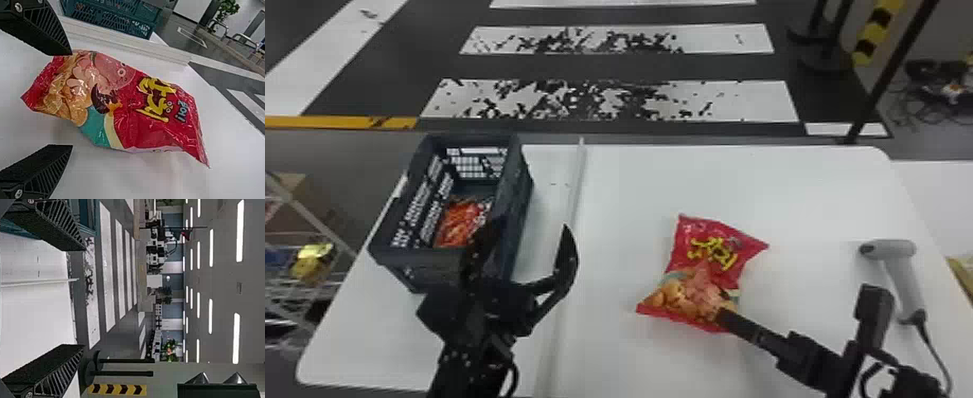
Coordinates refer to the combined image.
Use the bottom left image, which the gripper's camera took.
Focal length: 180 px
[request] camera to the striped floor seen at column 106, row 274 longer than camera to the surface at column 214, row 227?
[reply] No.
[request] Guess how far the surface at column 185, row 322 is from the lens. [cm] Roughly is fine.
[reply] Approximately 1254 cm.
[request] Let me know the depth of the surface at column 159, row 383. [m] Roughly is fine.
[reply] Approximately 2.46 m.
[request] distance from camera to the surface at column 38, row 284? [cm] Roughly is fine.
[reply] Approximately 48 cm.
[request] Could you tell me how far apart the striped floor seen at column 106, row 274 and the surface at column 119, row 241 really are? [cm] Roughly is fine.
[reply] Approximately 128 cm.
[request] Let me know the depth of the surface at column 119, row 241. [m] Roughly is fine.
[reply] Approximately 4.19 m.
